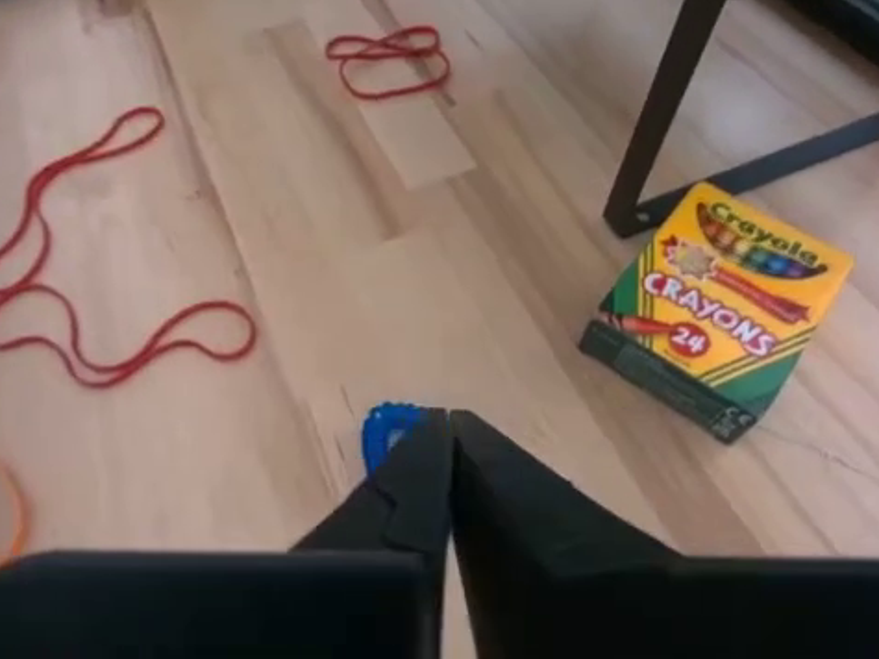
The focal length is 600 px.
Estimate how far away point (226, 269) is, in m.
0.295
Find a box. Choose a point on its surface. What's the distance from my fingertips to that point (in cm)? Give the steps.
Where the fingertips would meet: at (458, 432), depth ≈ 10.9 cm
Box: at (715, 306), depth ≈ 24.1 cm
Forward = object depth - fingertip depth = 24.1 - 10.9 = 13.2 cm
Right of the fingertips ≈ 11.6 cm
Down from the fingertips ≈ -2.8 cm
Total distance = √(forward² + right² + down²) = √(13.2² + 11.6² + (-2.8)²) = 17.8 cm
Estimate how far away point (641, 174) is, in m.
0.257
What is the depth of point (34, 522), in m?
0.234
